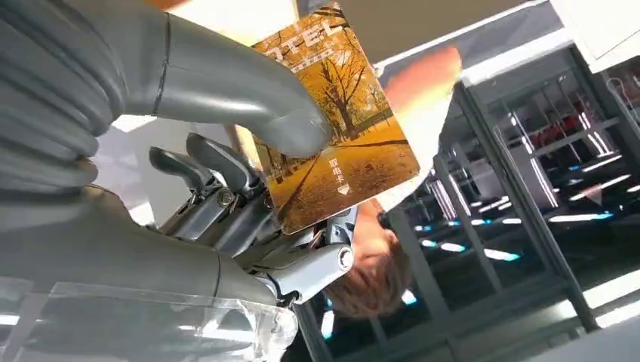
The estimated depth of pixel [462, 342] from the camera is 3.03m.
